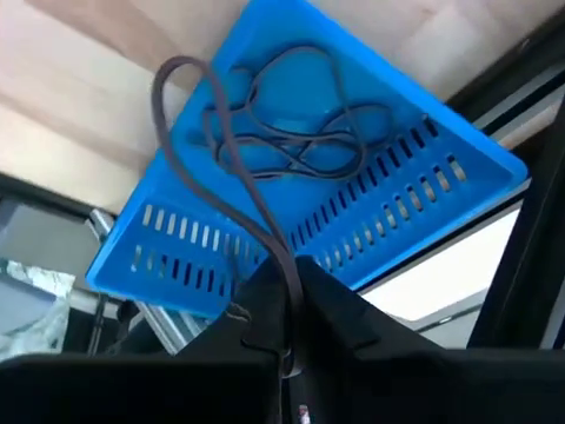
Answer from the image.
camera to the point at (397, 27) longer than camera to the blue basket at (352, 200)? No
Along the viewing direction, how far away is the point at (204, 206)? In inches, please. 8.5 in
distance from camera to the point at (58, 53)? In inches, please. 5.9 in
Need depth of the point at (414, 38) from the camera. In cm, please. 15.3 cm
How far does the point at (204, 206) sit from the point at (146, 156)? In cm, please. 4.3 cm
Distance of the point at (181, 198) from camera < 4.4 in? No
